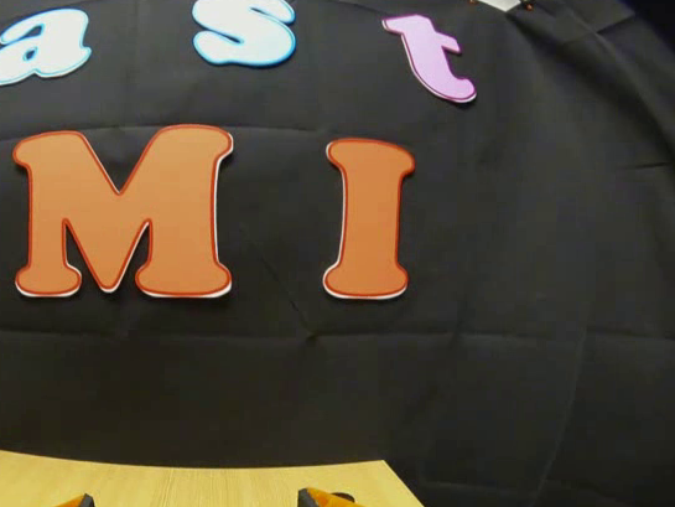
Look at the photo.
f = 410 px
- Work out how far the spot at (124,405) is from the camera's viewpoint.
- approx. 53.6 cm
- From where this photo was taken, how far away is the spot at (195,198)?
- approx. 57.7 cm
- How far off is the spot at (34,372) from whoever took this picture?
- approx. 48.2 cm
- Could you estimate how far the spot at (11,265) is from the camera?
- approx. 47.2 cm
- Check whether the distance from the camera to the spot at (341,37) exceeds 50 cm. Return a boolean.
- true
